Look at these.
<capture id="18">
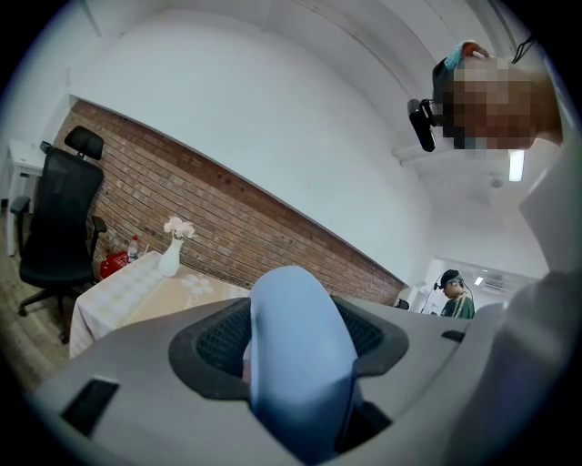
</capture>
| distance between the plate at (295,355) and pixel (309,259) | 132.2 cm |
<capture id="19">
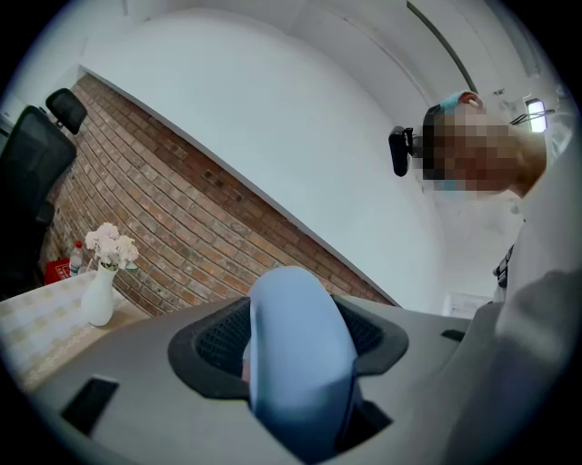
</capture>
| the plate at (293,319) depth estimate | 8.6 cm |
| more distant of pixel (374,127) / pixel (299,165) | pixel (374,127) |
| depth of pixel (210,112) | 48.7 cm |
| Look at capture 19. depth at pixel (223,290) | 63.2 cm |
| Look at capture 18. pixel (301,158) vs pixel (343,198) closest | pixel (301,158) |
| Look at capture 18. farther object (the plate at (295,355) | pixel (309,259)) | pixel (309,259) |
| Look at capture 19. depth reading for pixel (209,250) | 61.8 cm |
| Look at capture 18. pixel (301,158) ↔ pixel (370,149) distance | 92.1 cm |
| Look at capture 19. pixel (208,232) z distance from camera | 62.1 cm |
